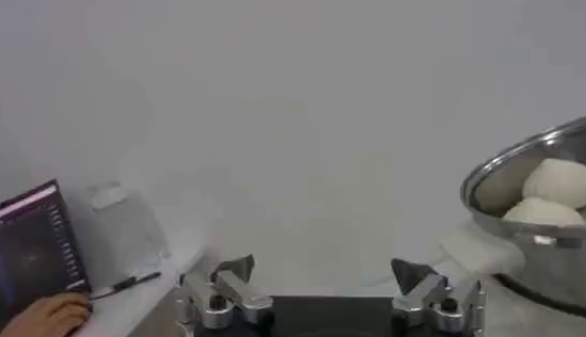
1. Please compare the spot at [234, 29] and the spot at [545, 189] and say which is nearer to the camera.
The spot at [545, 189].
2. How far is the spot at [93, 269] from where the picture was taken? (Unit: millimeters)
831 mm.
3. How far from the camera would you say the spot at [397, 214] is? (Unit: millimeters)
683 mm.
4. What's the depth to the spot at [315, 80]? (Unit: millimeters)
661 mm.
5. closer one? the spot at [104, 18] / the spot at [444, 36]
The spot at [444, 36].
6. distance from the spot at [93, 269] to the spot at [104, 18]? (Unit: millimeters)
554 mm.
